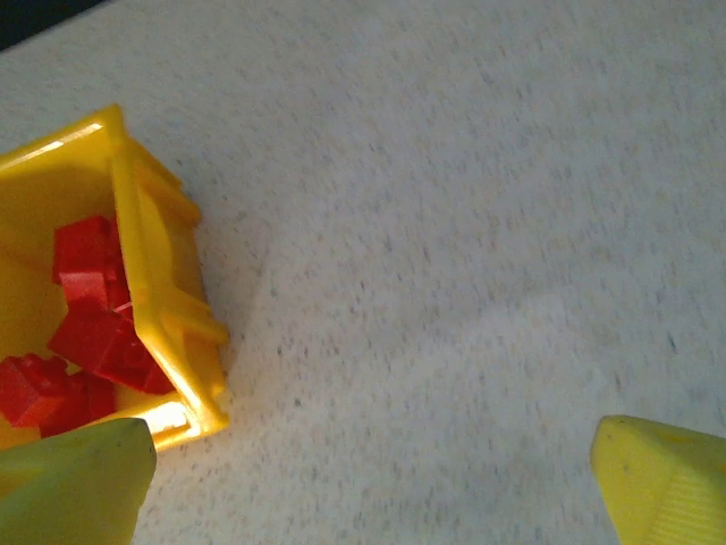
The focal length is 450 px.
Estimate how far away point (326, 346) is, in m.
0.25
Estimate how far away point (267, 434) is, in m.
0.24
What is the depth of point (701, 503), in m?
0.07
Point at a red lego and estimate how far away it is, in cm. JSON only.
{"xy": [34, 383], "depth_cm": 21.9}
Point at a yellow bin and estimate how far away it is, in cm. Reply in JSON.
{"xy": [89, 169], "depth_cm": 26.4}
